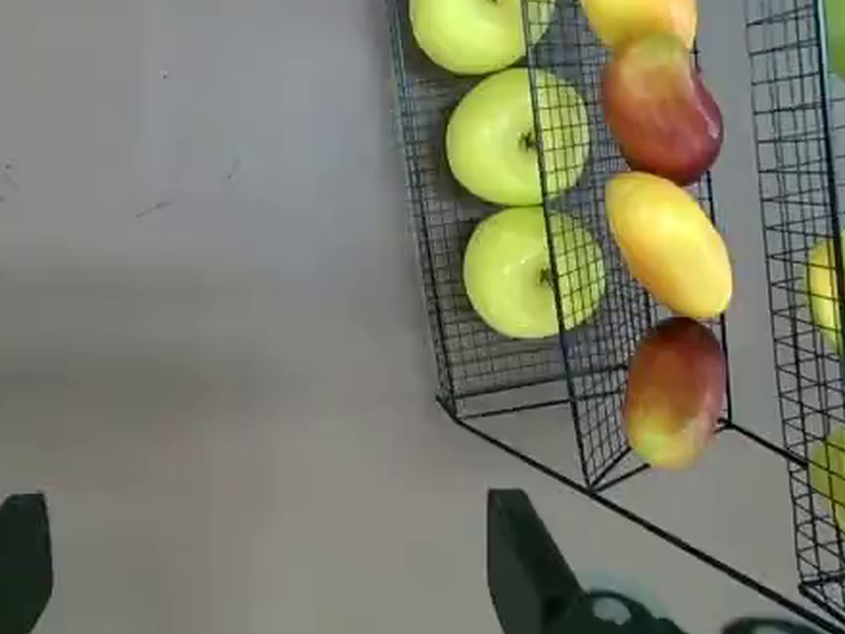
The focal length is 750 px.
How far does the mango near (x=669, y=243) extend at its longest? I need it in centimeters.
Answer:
around 11.4 centimeters
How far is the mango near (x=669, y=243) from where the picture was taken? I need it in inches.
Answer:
around 18.3 inches
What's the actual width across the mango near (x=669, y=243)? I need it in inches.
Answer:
around 2.3 inches
